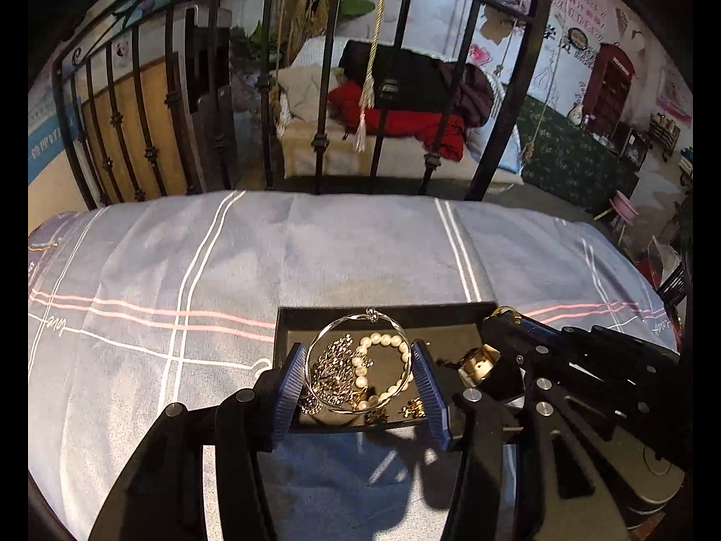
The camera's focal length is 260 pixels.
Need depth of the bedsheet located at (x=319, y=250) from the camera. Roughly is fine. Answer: 271 mm
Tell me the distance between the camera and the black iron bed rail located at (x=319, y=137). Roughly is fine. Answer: 427 mm
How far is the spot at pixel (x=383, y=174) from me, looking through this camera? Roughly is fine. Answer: 924 mm
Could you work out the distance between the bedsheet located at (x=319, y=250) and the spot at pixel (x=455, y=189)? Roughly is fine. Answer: 939 mm
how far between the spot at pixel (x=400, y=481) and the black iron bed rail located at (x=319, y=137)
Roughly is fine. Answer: 519 mm
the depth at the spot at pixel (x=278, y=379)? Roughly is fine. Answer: 83 mm
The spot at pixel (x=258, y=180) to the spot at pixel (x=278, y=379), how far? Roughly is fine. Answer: 1357 mm
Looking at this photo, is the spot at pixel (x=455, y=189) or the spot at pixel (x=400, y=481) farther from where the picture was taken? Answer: The spot at pixel (x=455, y=189)
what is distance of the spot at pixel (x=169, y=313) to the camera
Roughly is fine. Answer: 199 mm
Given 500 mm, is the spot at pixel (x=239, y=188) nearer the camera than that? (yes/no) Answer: No
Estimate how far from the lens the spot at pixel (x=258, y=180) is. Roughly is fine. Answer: 1206 mm
